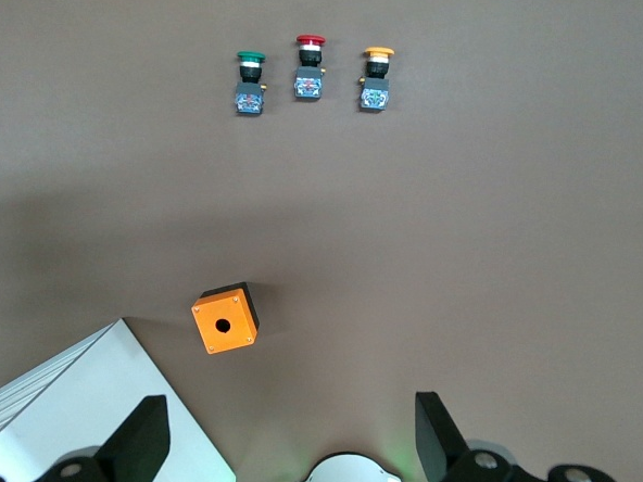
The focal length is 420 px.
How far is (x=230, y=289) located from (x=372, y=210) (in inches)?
9.75

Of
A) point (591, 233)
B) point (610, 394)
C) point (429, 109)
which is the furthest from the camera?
point (610, 394)

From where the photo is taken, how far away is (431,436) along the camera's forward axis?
0.125 metres

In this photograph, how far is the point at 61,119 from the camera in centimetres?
59.8

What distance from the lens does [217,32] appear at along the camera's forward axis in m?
0.570

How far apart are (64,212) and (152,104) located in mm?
215

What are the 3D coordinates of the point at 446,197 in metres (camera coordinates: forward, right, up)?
(0.623, 0.185, 0.065)

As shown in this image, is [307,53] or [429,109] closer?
[307,53]

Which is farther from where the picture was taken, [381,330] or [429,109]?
[381,330]

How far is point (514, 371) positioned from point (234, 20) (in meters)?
0.687

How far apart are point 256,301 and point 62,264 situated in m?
0.308

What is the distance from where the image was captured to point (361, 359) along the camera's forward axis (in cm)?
68.7

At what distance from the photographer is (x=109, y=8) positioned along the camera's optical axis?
0.564 m

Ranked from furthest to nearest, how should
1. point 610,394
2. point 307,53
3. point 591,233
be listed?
point 610,394 → point 591,233 → point 307,53

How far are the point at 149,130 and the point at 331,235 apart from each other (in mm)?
304

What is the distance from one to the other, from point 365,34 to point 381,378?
0.525m

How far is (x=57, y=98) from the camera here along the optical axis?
591 mm

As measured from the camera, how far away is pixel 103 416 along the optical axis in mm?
523

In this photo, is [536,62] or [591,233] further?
[591,233]

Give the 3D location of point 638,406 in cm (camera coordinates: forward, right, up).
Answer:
(70.5, 53.8, -28.2)

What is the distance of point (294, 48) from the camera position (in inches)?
22.65

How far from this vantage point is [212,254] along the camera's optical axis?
0.646m

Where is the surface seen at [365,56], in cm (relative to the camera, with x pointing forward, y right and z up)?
(57.8, 6.0, 25.2)
